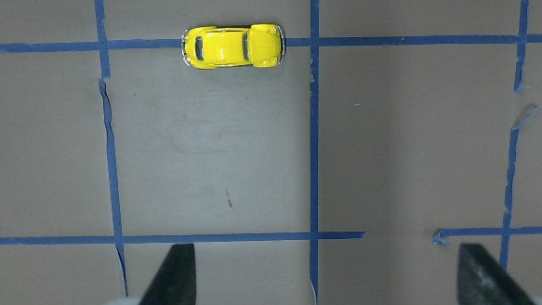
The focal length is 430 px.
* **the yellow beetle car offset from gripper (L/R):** 0.050 metres left
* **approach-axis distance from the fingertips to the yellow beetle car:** 0.316 metres
